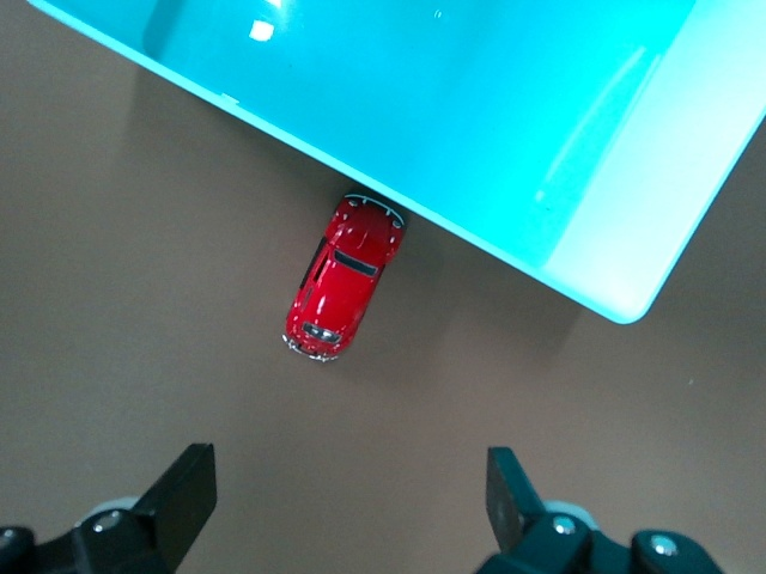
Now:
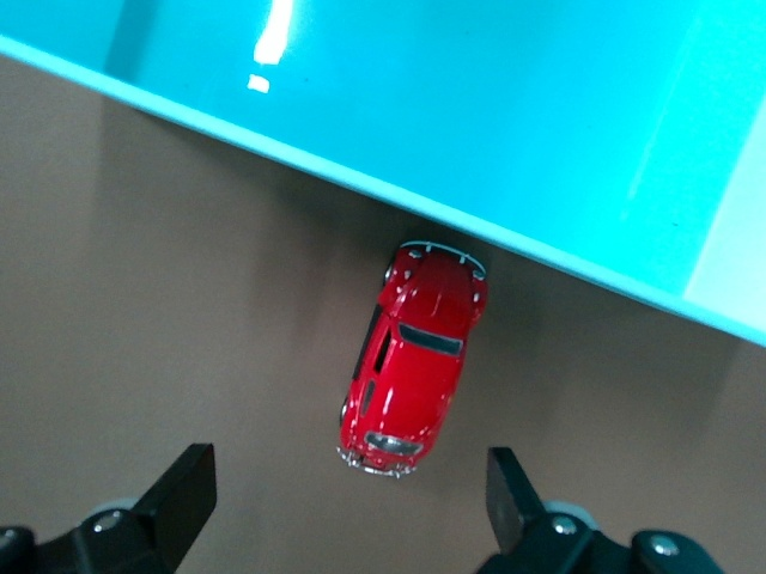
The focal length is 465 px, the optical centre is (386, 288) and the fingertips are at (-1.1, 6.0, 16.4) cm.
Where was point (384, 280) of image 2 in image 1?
[330, 219]
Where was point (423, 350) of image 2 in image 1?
[349, 270]
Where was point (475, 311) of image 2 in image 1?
[391, 249]
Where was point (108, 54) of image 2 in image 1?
[144, 31]
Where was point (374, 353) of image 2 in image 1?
[315, 268]
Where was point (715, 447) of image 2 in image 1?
[560, 376]
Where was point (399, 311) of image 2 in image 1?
[336, 241]
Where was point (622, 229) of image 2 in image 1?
[508, 209]
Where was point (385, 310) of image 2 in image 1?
[328, 240]
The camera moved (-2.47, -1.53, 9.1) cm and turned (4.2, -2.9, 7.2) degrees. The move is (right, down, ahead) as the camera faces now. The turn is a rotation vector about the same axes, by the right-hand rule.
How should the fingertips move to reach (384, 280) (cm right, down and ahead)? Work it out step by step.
Same point in image 1: (330, 219)
Lens distortion: small
With the camera's turn undone = (330, 219) rotated by (-4.2, 2.9, -7.2) degrees = (348, 260)
Parallax in x = 348 - 384 = -36 px
Pixels from centre = 348 - 386 = -38 px
Depth = (focal length * move right - pixels from centre * move ahead) / parallax = (465 * (-2.47) - (-38) * 9.1) / (-36) = (-1148.55 - (-345.8)) / (-36) = -802.75 / (-36) = 22.3 cm
Right of the camera = (x - centre x) * depth / focal length = (384 - 386) * 22.3 / 465 = -0.1 cm
Down from the camera = (y - centre y) * depth / focal length = (280 - 288) * 22.3 / 465 = -0.4 cm
From the fingertips = (right, down, depth) - fingertips = (-0.1, -0.4, 22.3) - (-1.1, 6.0, 16.4) = (1.0, -6.4, 5.9) cm
Between the fingers? no
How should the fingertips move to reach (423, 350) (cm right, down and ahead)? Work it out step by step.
Same point in image 1: (349, 270)
Lens distortion: small
With the camera's turn undone = (349, 270) rotated by (-4.2, 2.9, -7.2) degrees = (373, 307)
Parallax in x = 373 - 423 = -50 px
Pixels from centre = 373 - 386 = -13 px
Depth = (focal length * move right - pixels from centre * move ahead) / parallax = (465 * (-2.47) - (-13) * 9.1) / (-50) = (-1148.55 - (-118.3)) / (-50) = -1030.25 / (-50) = 20.6 cm
Right of the camera = (x - centre x) * depth / focal length = (423 - 386) * 20.6 / 465 = 1.6 cm
Down from the camera = (y - centre y) * depth / focal length = (350 - 288) * 20.6 / 465 = 2.7 cm
From the fingertips = (right, down, depth) - fingertips = (1.6, 2.7, 20.6) - (-1.1, 6.0, 16.4) = (2.7, -3.3, 4.2) cm
Between the fingers? no
